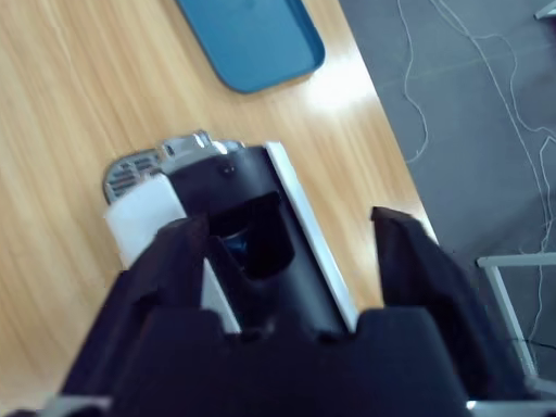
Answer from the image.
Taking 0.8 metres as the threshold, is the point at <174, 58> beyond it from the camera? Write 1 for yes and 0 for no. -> 0
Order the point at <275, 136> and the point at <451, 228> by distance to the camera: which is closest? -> the point at <275, 136>
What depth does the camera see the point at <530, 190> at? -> 2.00 metres
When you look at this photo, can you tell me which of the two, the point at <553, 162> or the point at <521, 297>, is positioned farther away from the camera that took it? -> the point at <553, 162>
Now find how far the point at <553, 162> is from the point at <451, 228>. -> 1.25 metres
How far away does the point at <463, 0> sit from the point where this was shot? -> 2.05 metres
